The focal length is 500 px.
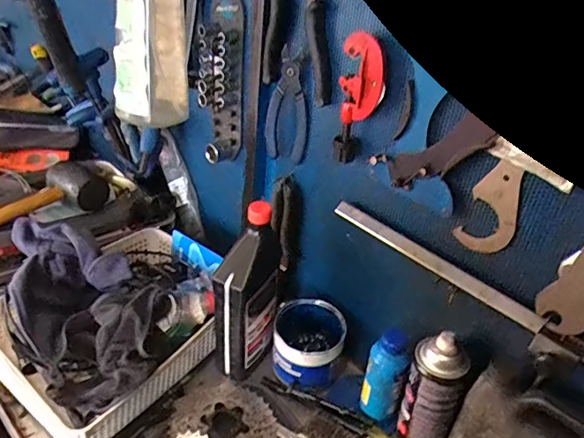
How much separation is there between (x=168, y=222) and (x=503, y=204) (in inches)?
23.95

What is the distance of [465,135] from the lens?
20.24 inches

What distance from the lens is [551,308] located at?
476 millimetres

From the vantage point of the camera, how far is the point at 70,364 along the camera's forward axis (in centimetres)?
67.6

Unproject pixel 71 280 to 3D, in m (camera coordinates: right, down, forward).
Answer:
(-0.316, 0.088, 0.718)

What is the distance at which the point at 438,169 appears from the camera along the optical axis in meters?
0.545

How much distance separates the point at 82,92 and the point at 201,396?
565 millimetres

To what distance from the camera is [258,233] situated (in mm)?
656

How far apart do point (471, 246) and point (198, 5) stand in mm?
505

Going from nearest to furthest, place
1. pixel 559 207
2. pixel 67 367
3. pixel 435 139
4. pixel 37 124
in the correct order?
pixel 559 207 < pixel 435 139 < pixel 67 367 < pixel 37 124

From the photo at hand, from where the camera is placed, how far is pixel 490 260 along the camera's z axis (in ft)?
1.817

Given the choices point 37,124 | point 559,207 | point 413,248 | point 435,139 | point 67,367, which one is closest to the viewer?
point 559,207

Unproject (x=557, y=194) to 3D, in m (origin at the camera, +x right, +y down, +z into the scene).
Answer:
(0.251, -0.023, 0.475)

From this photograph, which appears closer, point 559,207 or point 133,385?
point 559,207

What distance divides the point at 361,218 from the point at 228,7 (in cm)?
35.1

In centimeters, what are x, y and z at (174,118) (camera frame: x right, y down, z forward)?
(-11.2, -9.5, 47.9)

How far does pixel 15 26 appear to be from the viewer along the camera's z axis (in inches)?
50.25

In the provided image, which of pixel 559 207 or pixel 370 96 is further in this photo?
pixel 370 96

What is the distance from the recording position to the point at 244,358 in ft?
2.327

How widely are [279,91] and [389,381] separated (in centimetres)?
39.8

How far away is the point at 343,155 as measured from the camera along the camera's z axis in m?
0.627

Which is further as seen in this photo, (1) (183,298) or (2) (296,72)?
(1) (183,298)

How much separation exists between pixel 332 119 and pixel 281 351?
0.320 m
